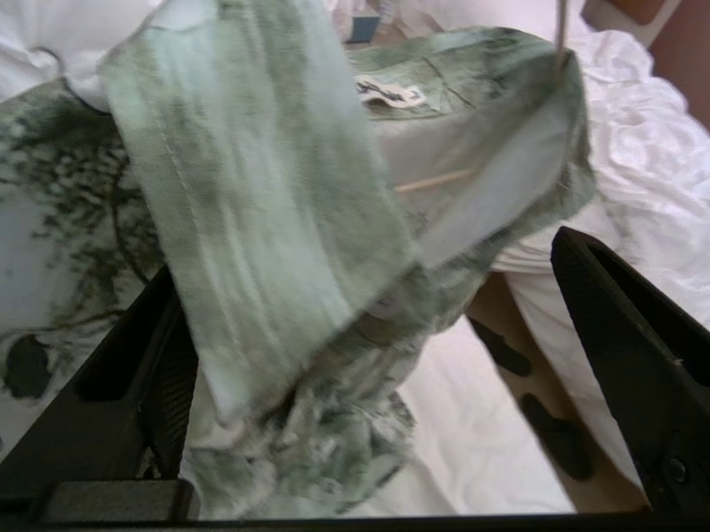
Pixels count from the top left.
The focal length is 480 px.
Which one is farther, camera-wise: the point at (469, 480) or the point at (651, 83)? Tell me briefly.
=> the point at (651, 83)
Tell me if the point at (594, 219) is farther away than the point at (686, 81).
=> No
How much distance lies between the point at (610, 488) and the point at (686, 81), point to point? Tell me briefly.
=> It comes to 1.91 metres.
